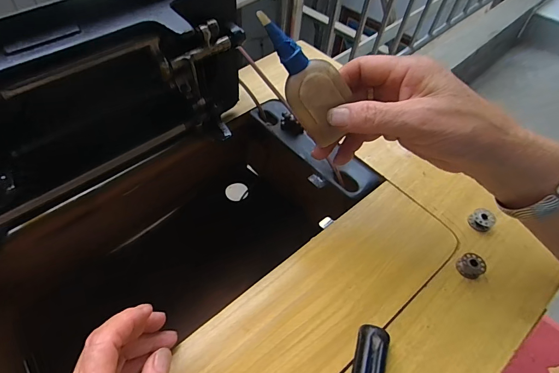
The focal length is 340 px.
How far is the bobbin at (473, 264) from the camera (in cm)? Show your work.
Edge pixels: (461, 256), (480, 276)
Physical span ~ 2.5 cm
Apparent span = sqrt((480 - 461)**2 + (276 - 256)**2) = 28 px
Distance = focal length * physical span / apparent span = 340 * 2.5 / 28 = 30.4 cm
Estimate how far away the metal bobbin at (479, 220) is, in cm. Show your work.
Edge pixels: (467, 220), (495, 220)
Physical span ~ 2.8 cm
Apparent span = 495 - 467 = 28 px
Distance = focal length * physical span / apparent span = 340 * 2.8 / 28 = 34.0 cm
